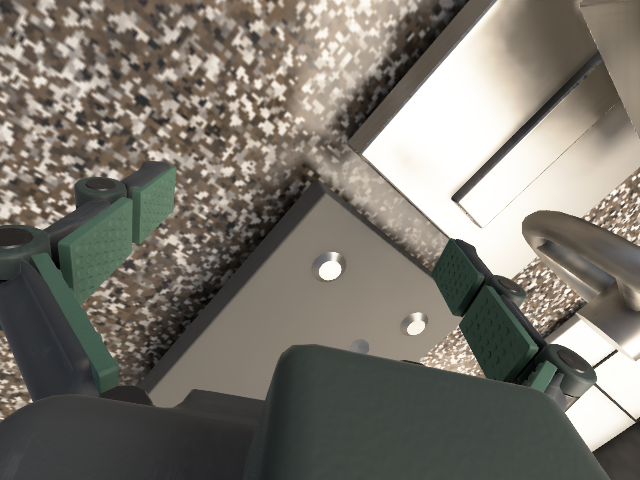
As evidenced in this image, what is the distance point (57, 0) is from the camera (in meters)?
0.181

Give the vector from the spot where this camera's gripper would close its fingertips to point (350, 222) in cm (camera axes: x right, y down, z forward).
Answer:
(2.3, -0.4, 5.3)

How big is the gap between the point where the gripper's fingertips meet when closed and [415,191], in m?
0.087

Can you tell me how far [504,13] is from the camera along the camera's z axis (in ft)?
0.601

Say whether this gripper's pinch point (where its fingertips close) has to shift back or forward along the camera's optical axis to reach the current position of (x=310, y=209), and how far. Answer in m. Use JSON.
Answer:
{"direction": "forward", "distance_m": 0.043}

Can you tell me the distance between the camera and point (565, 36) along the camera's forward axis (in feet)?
0.643

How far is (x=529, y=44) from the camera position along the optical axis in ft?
0.636

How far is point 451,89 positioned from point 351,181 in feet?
0.313

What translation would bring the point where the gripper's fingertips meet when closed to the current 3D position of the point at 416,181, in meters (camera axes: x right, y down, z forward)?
(0.066, -0.030, 0.049)

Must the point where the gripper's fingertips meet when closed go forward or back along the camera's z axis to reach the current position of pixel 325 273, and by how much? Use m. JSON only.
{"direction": "forward", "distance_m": 0.063}

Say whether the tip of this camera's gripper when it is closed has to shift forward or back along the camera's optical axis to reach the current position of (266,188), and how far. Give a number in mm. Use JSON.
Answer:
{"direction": "forward", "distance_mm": 82}

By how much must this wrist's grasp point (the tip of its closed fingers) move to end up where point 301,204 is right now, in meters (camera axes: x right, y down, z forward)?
(-0.010, -0.016, 0.058)

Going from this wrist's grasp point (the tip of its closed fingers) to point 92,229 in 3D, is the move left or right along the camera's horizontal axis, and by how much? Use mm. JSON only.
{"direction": "left", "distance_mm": 65}

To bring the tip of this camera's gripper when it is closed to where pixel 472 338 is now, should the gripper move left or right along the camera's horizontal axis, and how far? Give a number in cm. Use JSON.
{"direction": "right", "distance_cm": 6.6}

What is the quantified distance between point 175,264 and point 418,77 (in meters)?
0.218

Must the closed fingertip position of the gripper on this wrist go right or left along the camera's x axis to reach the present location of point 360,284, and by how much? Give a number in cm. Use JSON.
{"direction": "right", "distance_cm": 3.3}

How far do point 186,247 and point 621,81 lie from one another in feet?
0.947

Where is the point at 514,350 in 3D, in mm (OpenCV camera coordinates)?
(67, 38, 117)

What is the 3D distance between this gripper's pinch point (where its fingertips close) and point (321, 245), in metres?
0.058

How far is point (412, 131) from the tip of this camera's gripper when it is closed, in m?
0.088
